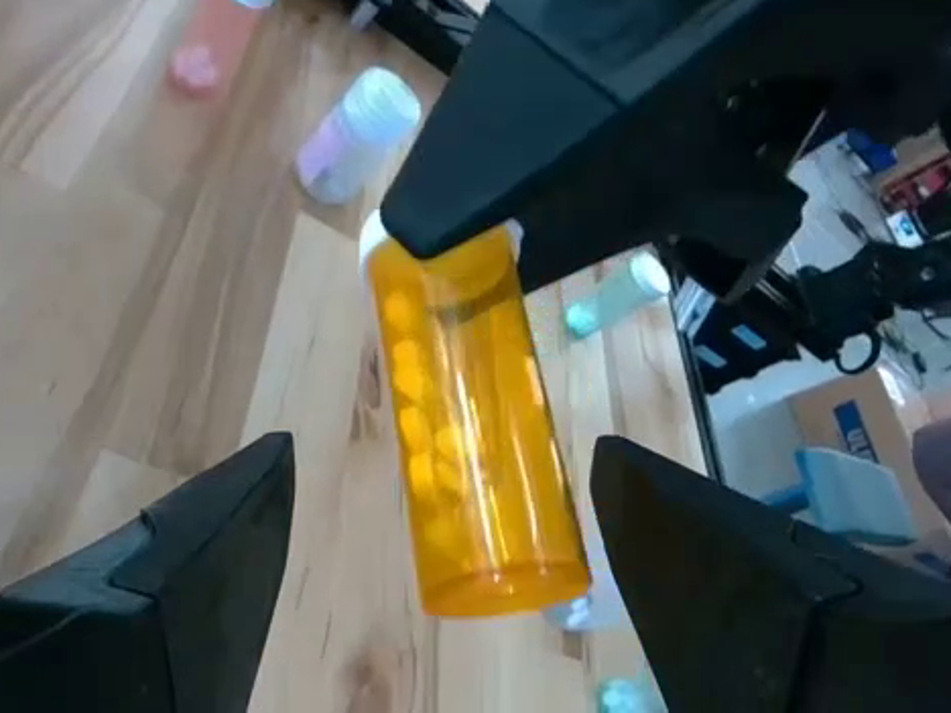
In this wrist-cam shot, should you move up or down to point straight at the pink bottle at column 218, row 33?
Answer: Up.
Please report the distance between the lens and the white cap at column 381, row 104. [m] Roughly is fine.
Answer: 0.28 meters.
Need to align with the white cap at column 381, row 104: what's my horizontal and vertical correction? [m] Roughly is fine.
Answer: Left: 0.02 meters, up: 0.06 meters.
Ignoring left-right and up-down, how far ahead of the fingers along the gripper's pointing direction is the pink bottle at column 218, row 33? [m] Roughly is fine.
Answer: 0.21 meters.
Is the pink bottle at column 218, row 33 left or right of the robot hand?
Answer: Left.
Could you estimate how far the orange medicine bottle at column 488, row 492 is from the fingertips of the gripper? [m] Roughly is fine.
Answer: 0.03 meters.
